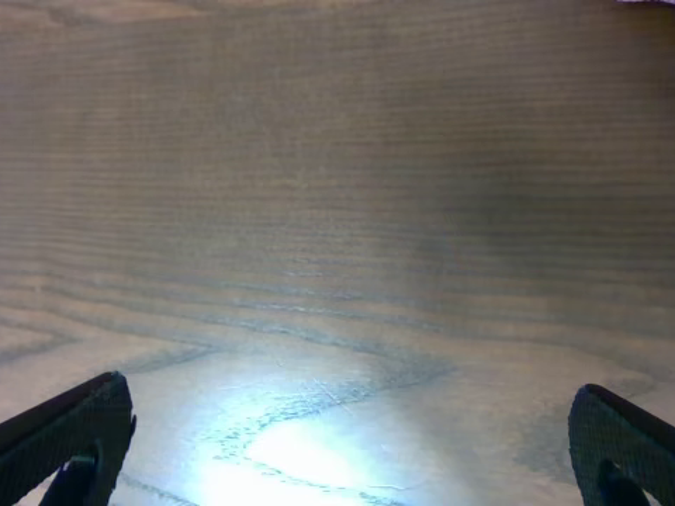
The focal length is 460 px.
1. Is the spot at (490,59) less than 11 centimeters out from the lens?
No.
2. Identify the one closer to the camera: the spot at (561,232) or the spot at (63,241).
spot at (561,232)
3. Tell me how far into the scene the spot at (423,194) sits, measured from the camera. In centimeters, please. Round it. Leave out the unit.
21
